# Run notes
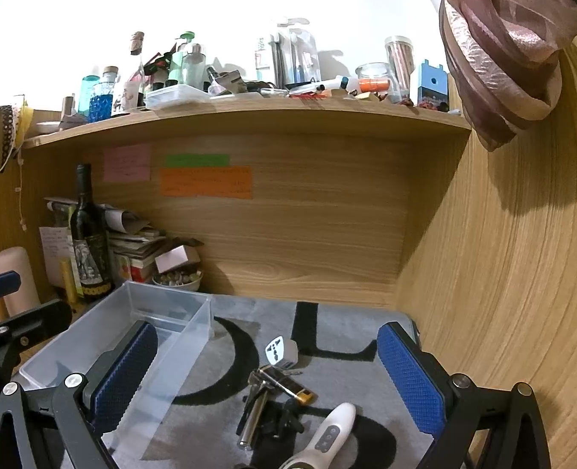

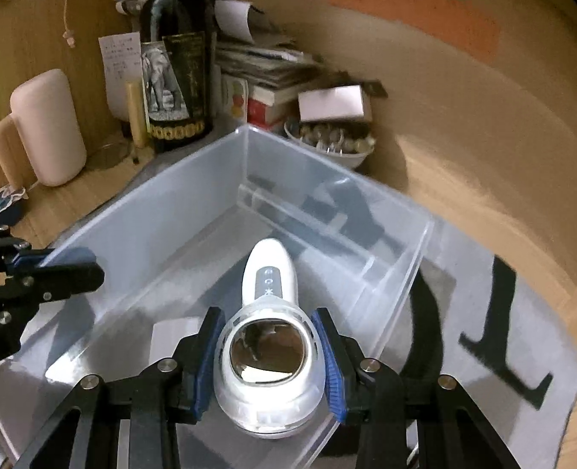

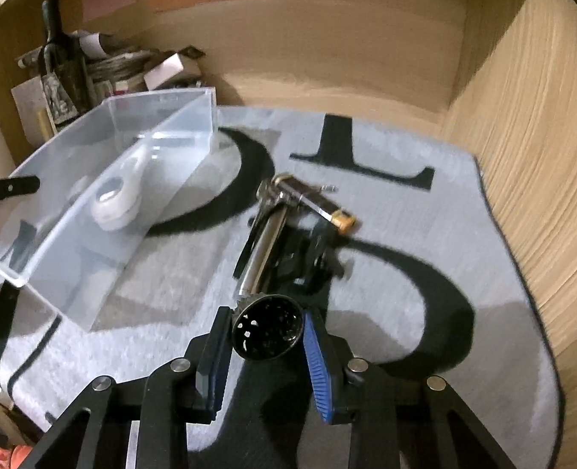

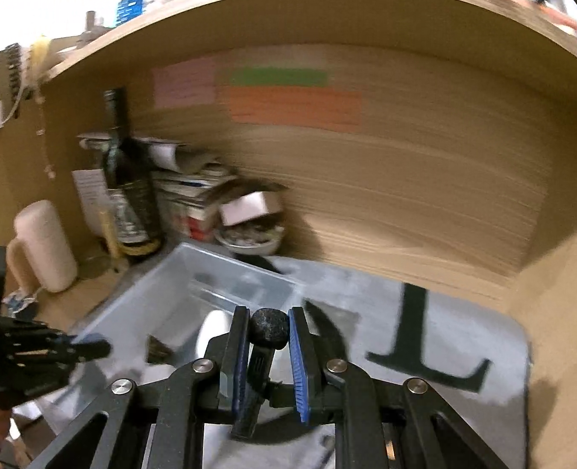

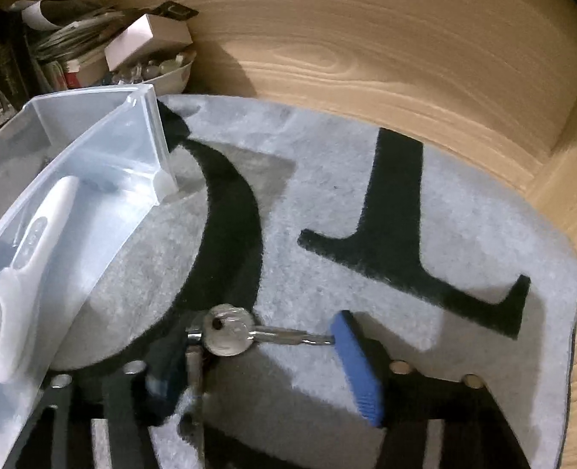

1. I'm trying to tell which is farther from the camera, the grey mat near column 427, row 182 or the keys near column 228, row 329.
grey mat
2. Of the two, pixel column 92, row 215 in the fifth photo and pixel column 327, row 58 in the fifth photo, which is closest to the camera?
pixel column 92, row 215 in the fifth photo
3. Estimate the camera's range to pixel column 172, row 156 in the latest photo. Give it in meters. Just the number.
0.18
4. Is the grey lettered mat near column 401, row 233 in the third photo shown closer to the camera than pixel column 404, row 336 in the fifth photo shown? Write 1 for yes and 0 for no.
0
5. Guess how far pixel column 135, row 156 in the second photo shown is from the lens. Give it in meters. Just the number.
0.30
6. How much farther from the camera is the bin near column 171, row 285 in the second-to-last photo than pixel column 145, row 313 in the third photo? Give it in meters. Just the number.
0.15
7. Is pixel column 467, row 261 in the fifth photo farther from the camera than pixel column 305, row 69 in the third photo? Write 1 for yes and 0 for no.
0
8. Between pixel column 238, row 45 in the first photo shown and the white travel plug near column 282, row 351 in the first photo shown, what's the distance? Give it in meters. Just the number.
0.58
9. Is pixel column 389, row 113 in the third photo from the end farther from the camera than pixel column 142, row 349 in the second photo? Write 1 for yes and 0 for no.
1
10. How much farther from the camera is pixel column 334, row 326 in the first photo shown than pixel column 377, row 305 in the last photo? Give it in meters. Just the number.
0.31
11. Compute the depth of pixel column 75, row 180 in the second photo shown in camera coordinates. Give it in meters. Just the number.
0.26
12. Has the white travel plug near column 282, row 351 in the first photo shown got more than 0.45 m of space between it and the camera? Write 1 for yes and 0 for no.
0
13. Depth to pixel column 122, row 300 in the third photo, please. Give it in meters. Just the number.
0.15
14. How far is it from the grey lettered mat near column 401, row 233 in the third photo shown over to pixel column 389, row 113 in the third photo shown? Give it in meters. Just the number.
0.29
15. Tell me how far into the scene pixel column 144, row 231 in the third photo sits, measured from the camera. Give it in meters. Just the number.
0.20
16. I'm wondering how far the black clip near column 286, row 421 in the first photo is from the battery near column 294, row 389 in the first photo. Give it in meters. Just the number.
0.05
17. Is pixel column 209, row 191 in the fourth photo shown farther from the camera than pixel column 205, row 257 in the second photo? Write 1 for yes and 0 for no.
1
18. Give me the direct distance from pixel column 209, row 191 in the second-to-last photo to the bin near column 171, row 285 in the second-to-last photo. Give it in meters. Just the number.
0.15
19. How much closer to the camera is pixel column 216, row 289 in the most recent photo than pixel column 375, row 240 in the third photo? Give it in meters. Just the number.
0.08
